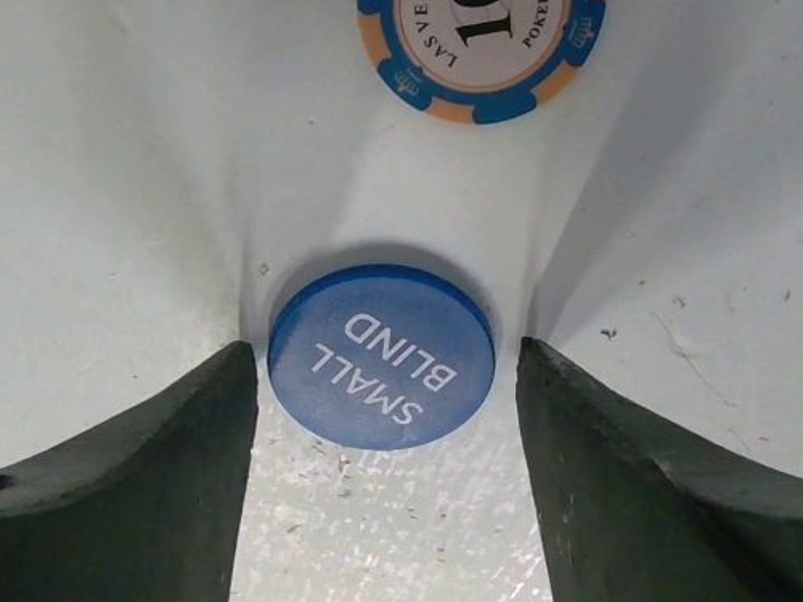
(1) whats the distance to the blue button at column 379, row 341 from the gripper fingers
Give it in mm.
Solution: 6 mm
